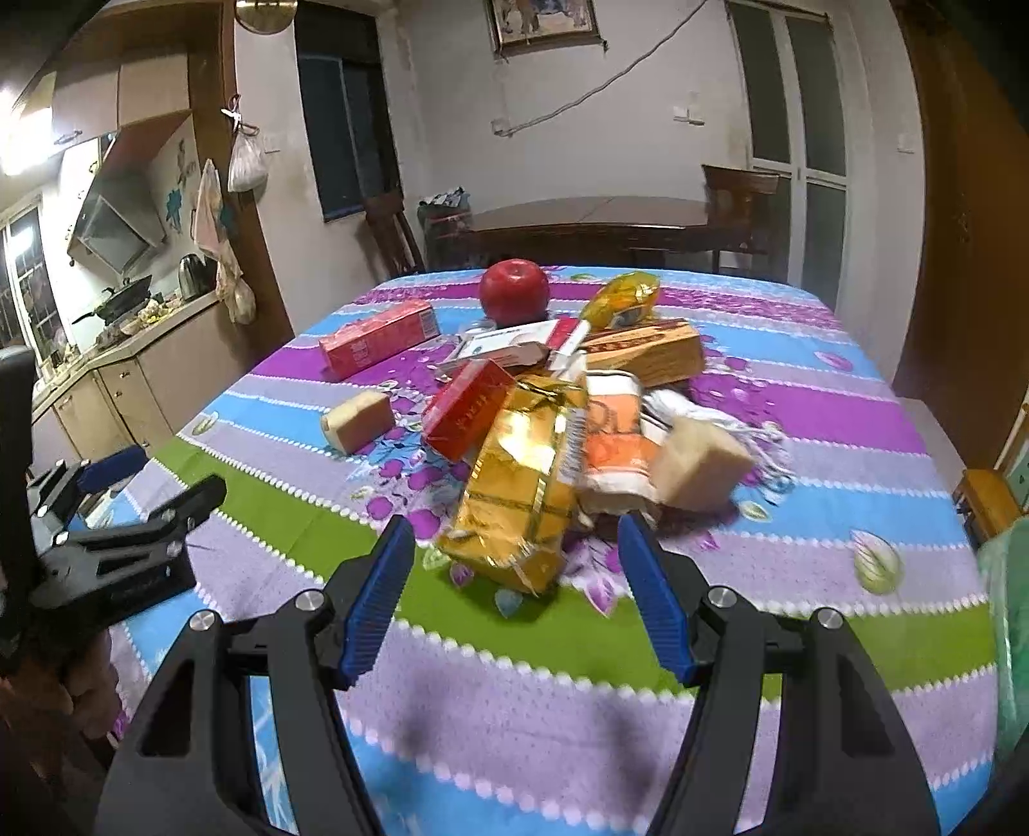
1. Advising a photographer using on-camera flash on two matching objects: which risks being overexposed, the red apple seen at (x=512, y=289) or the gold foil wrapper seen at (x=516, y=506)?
The gold foil wrapper
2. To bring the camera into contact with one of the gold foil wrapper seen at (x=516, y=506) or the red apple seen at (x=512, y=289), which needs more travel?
The red apple
